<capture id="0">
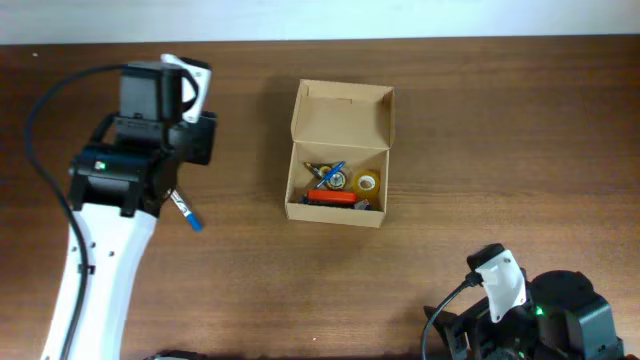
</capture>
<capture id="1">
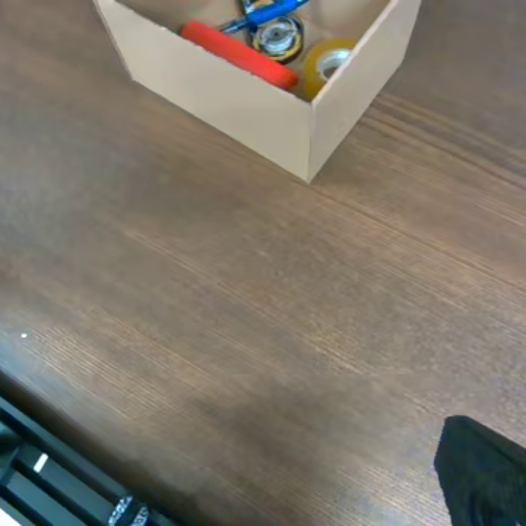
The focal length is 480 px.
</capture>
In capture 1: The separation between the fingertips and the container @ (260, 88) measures 25cm.
